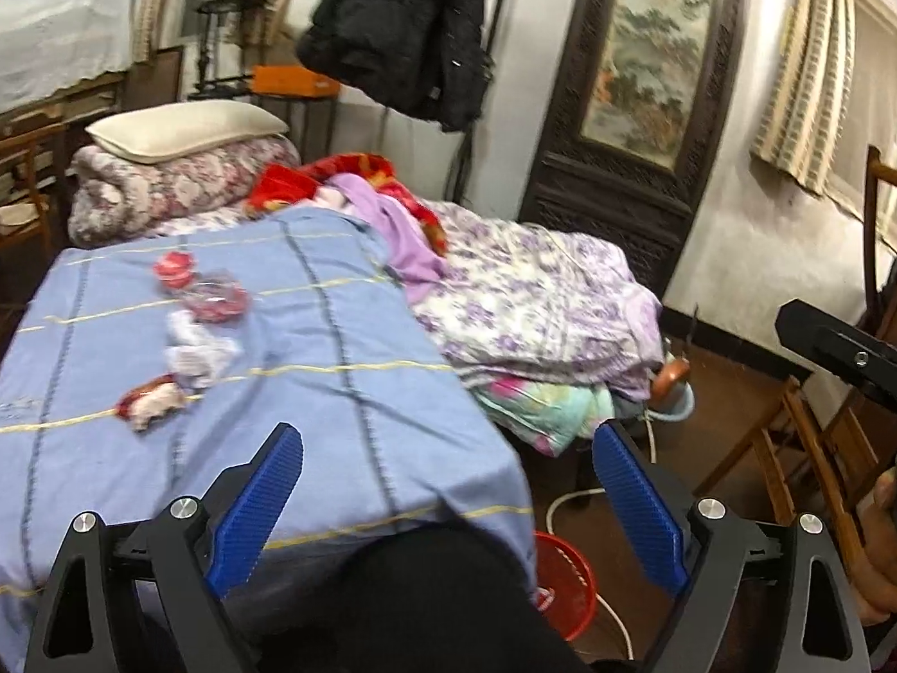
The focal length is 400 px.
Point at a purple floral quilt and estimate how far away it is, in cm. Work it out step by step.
Pixel: (534, 303)
Endpoints: (431, 291), (657, 323)
Apparent span = √((657 - 431)² + (323 - 291)²) = 228 px
Real span ≈ 43.2 cm
Depth = focal length × real span / apparent span = 400 × 43.2 / 228 = 75.8 cm
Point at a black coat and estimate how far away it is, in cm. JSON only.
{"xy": [395, 30], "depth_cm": 76.4}
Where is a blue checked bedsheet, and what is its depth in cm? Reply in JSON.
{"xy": [402, 448], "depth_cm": 28.7}
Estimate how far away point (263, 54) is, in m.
1.49
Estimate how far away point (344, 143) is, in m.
1.66
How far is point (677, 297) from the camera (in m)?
1.52
